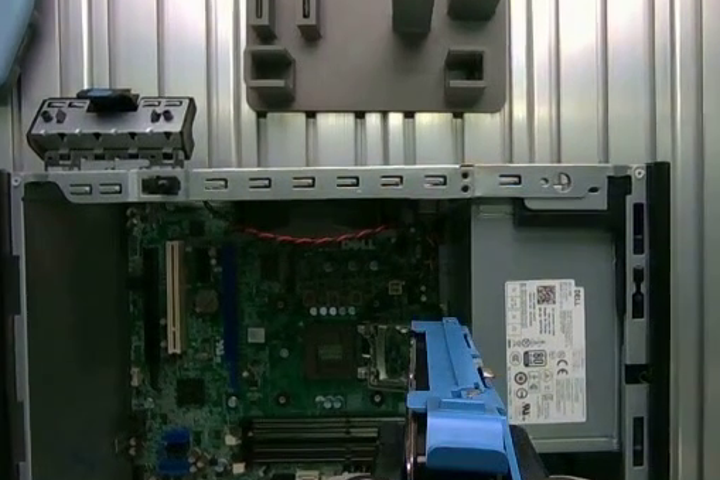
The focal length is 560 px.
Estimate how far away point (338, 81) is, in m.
0.443
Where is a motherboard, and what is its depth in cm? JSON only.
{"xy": [269, 350], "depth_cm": 43.6}
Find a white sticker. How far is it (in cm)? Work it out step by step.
Position in the image: (546, 310)
Endpoints: (544, 281), (547, 423)
Apparent span = √((547 − 544)² + (423 − 281)²) = 142 px
Real span ≈ 7.6 cm
Depth = focal length × real span / apparent span = 560 × 7.6 / 142 = 30.0 cm
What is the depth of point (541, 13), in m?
0.451
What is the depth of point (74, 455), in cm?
34.0
